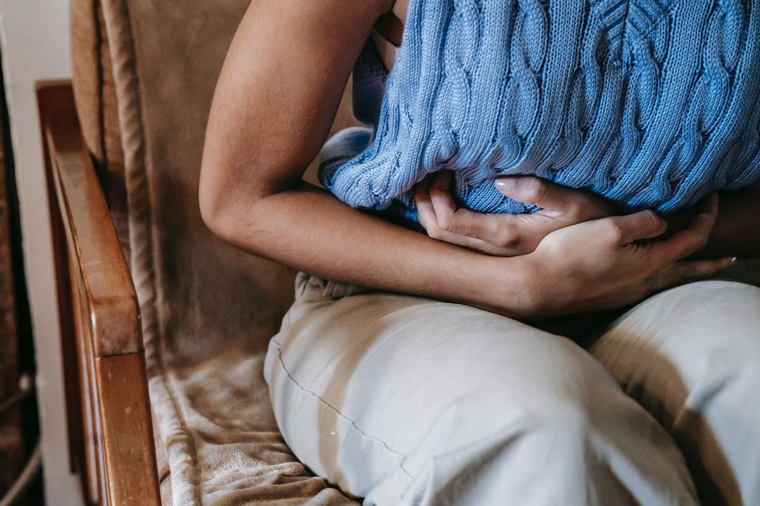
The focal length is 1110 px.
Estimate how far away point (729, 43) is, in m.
0.90
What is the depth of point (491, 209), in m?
0.98
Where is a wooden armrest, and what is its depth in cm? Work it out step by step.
Position in the image: (90, 231)
Opposite edges: (46, 83), (124, 351)
Apparent size = √((124 - 46)² + (351 - 83)²) = 279 px
Actual size ≈ 24.0 cm
Distance = focal length × actual size / apparent size = 1110 × 24.0 / 279 = 95.5 cm
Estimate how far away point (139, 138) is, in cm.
116.2
